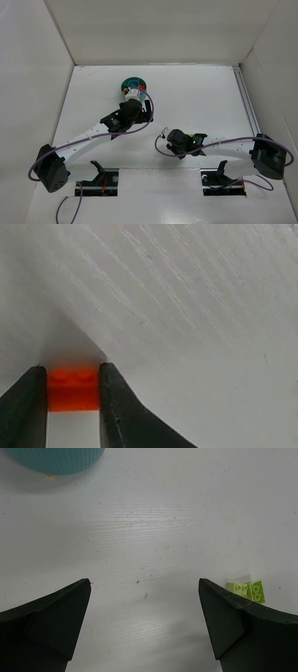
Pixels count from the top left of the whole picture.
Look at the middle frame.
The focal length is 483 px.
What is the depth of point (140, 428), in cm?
9.2
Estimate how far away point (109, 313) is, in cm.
14.2
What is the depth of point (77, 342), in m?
0.146
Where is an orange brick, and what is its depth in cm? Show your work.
Position in the image: (73, 389)
Opposite edges: (73, 367), (73, 412)
Apparent size = 412 - 367 = 45 px
Actual size ≈ 1.4 cm
Depth = focal length × actual size / apparent size = 483 × 1.4 / 45 = 15.0 cm
